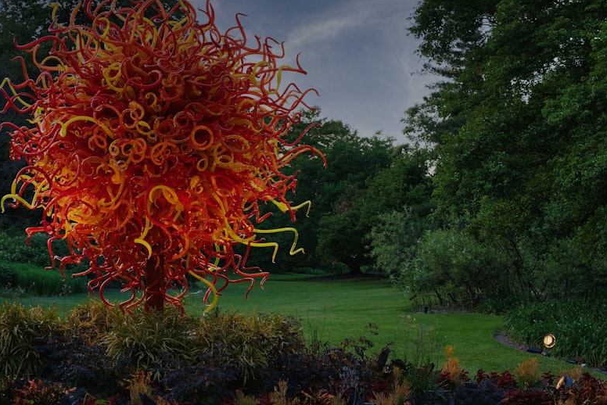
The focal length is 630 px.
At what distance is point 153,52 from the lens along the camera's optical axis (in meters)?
5.61

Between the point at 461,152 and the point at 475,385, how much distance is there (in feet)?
24.3

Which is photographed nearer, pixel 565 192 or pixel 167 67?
pixel 167 67

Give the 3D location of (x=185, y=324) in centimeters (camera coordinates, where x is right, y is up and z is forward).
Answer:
(-112, -116, 597)

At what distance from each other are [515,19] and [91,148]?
386 inches

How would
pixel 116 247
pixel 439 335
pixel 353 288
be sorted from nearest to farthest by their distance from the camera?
pixel 116 247
pixel 439 335
pixel 353 288

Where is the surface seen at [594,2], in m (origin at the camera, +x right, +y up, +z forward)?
(5.35, 3.67, 11.97)

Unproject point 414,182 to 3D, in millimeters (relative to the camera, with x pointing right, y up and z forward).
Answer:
(5394, 962, 30970)

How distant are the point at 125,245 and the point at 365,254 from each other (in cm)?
2534

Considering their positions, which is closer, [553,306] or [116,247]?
[116,247]

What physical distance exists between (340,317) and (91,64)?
895cm

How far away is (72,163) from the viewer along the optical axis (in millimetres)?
5840

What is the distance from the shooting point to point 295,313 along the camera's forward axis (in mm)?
14356

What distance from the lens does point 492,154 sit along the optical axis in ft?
40.2

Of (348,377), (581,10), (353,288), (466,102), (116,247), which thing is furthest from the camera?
(353,288)

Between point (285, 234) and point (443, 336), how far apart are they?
25897 millimetres

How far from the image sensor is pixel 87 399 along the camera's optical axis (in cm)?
489

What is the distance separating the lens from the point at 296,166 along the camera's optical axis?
37.4 m

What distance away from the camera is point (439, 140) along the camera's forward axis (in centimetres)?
2883

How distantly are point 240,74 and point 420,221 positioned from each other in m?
19.3

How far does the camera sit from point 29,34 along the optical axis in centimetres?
2894

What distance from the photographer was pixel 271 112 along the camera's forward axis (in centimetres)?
624
